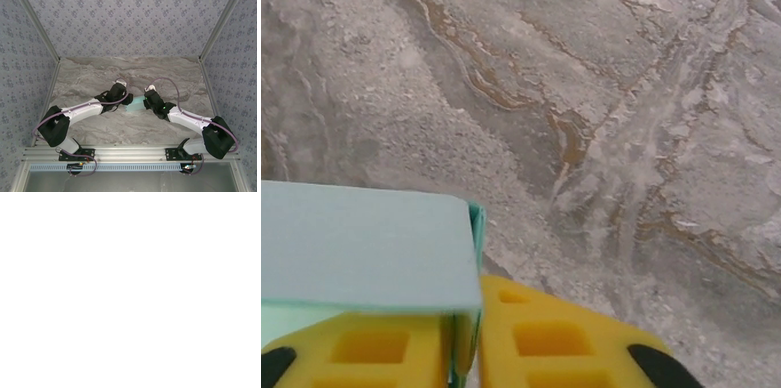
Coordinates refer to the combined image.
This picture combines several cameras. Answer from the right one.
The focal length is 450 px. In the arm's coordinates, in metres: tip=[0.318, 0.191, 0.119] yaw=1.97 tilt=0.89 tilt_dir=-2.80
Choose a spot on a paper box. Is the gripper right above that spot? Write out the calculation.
Paper box: at (271, 245)
Spot straight below the gripper: (459, 299)
Error right in the picture: about -0.035 m
Error up in the picture: about 0.008 m
Picture right, in the arm's axes = (cos(yaw), sin(yaw)) = (cos(1.97), sin(1.97)) = (-0.389, 0.921)
Picture up, in the arm's axes = (-sin(yaw), cos(yaw)) = (-0.921, -0.389)
Move = error right * picture right + error up * picture up = -0.035 * (-0.389, 0.921) + 0.008 * (-0.921, -0.389) = (0.006, -0.035) m
New position = tip + move = (0.318, 0.191) + (0.006, -0.035) = (0.324, 0.156) m
Length of the move = sqrt(0.006^2 + (-0.035)^2) = 0.036 m
Lined up (within 0.02 m)? 0.036 >= 0.02, so no
